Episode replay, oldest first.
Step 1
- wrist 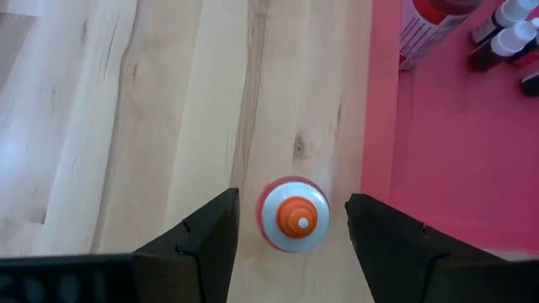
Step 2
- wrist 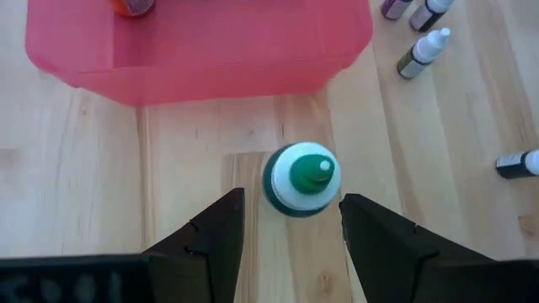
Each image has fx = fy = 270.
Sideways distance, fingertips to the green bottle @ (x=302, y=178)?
I'd say 0.2cm right.

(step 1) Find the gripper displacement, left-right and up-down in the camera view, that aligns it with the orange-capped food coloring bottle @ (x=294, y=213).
Shift it 0.1cm left and 0.5cm down.

